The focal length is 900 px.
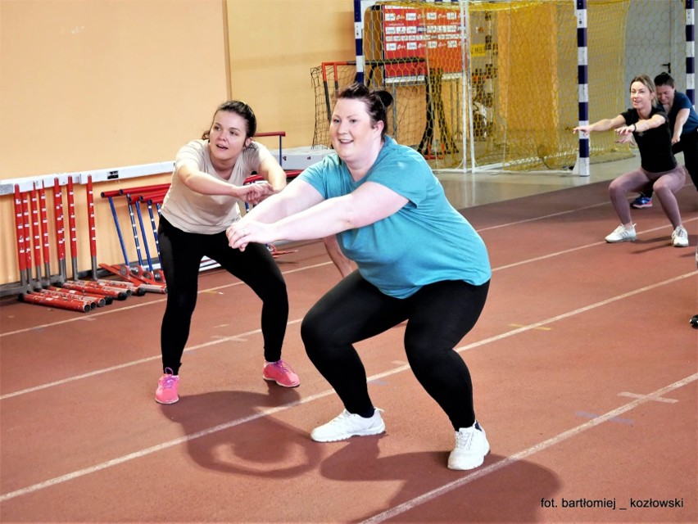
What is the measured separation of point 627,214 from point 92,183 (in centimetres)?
464

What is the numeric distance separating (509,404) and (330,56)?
1035 cm

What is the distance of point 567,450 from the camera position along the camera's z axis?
365 centimetres

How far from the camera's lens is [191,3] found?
820cm

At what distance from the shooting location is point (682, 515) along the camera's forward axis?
3.07 meters

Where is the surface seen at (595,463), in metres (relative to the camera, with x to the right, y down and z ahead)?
(0.96, 0.78, 3.52)

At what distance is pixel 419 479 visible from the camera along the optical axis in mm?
3467

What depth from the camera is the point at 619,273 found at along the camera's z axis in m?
6.88

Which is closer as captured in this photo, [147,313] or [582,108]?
[147,313]

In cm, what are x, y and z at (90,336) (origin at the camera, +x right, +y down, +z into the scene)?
(-170, 49, 594)

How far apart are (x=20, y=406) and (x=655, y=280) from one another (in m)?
4.42

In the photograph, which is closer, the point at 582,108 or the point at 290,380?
the point at 290,380

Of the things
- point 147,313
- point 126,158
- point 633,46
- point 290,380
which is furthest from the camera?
point 633,46

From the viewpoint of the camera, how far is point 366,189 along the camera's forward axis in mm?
3314

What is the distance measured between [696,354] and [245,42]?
959 centimetres

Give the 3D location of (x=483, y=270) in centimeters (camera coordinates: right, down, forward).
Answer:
(53, 3, 357)

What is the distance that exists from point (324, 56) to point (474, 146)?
2825 mm

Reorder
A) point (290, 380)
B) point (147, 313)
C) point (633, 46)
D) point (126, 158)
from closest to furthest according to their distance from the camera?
1. point (290, 380)
2. point (147, 313)
3. point (126, 158)
4. point (633, 46)

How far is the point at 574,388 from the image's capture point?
173 inches

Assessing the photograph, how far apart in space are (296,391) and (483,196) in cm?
719

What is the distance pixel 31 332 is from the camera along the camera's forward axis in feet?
20.0

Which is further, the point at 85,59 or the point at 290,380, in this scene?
the point at 85,59

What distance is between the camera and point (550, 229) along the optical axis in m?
8.90
